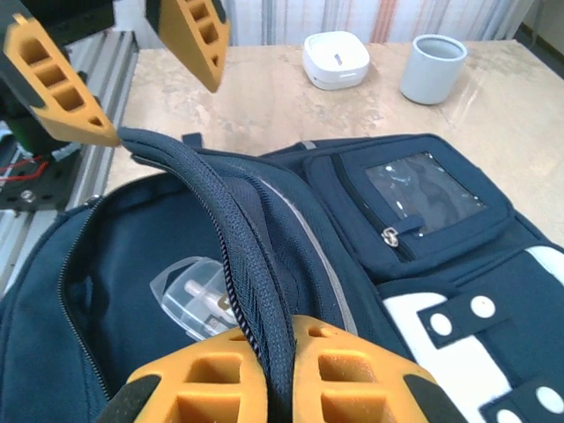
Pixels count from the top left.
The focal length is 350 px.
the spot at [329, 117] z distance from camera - 0.487 meters
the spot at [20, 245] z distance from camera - 0.339 meters
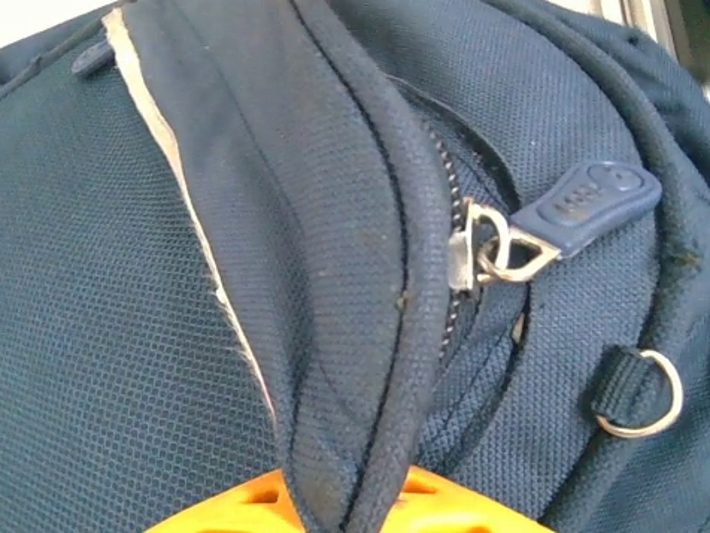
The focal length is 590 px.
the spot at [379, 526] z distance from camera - 0.069 meters
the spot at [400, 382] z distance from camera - 0.074 meters
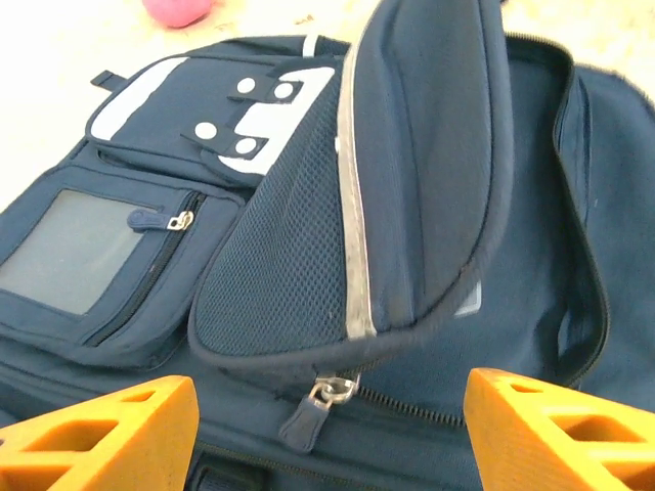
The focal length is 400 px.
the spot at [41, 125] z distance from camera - 0.412 meters
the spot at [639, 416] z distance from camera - 0.067 meters
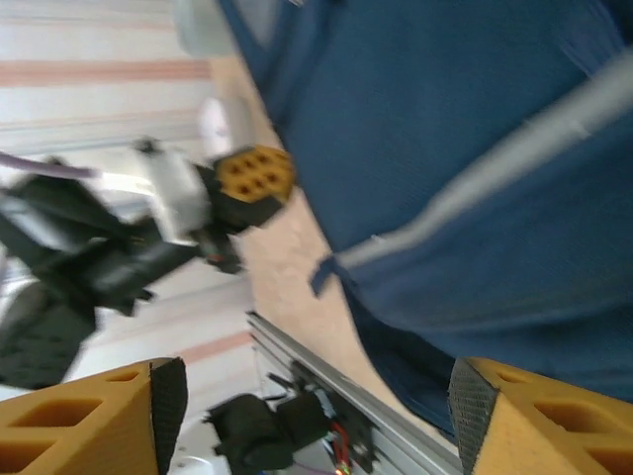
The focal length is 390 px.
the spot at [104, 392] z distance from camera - 0.072 meters
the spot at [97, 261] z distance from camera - 0.295 meters
